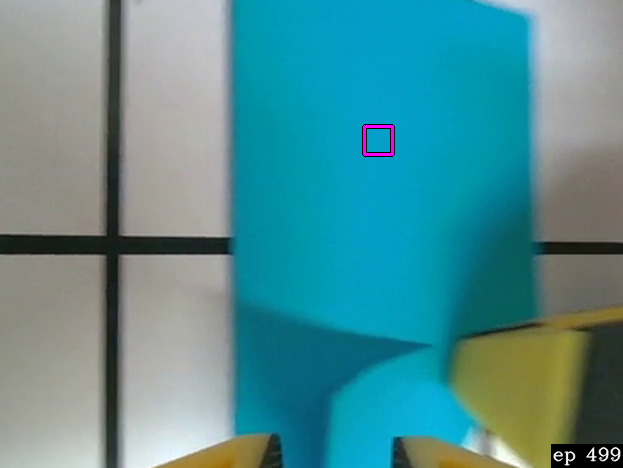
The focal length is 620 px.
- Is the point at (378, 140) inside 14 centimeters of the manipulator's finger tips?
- Yes
